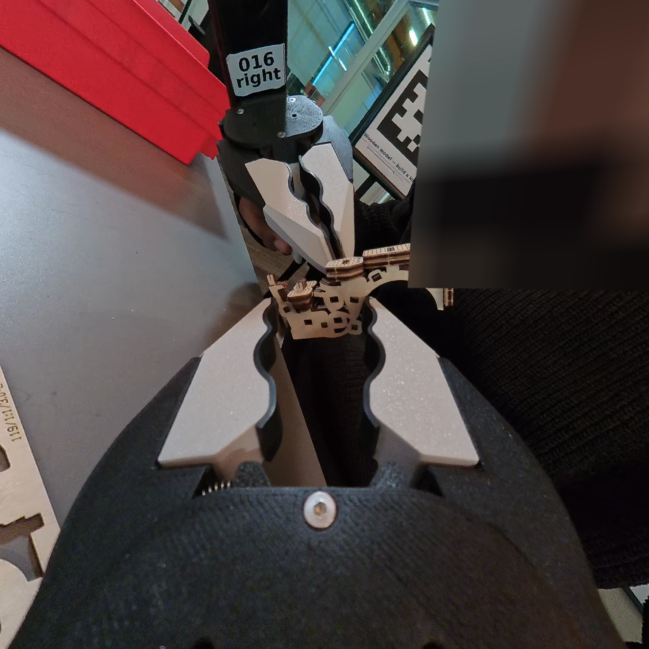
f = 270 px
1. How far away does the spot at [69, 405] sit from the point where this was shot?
I'd estimate 11 cm.
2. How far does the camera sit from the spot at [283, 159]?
Its depth is about 20 cm.
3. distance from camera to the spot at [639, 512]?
Estimated at 15 cm.
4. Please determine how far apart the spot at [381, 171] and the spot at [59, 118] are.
Somewhere around 70 cm.
